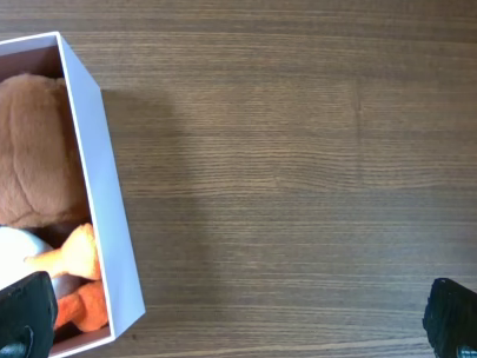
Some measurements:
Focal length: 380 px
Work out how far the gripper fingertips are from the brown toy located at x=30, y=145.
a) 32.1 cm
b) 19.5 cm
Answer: b
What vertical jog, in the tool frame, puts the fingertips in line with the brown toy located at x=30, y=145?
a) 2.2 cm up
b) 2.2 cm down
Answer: b
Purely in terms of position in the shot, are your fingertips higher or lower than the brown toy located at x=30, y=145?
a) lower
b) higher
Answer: a
